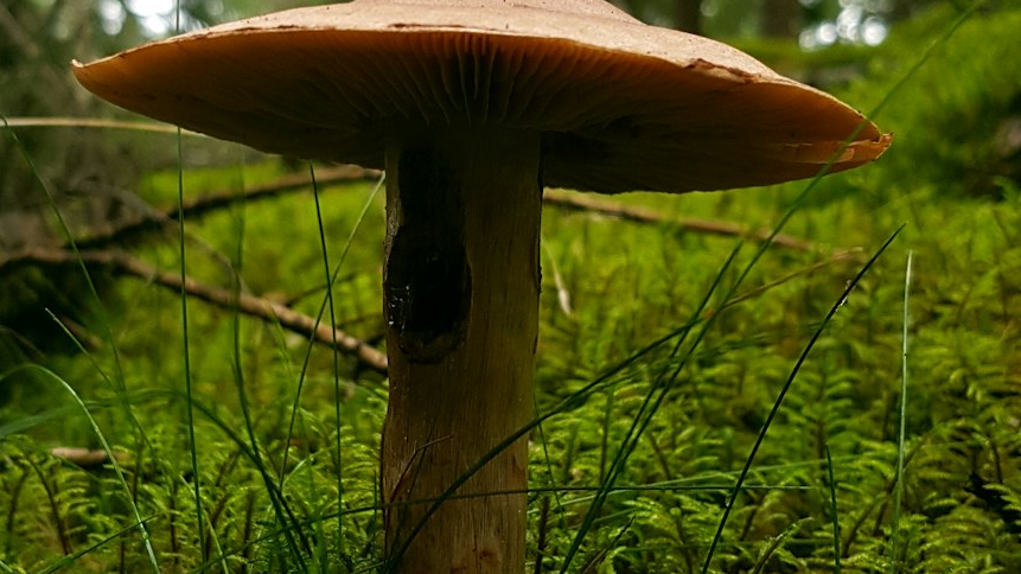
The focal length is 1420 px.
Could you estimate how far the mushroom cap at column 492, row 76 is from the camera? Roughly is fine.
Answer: Estimated at 0.15 m.
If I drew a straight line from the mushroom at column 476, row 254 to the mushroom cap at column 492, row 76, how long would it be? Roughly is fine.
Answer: It's about 0.02 m.
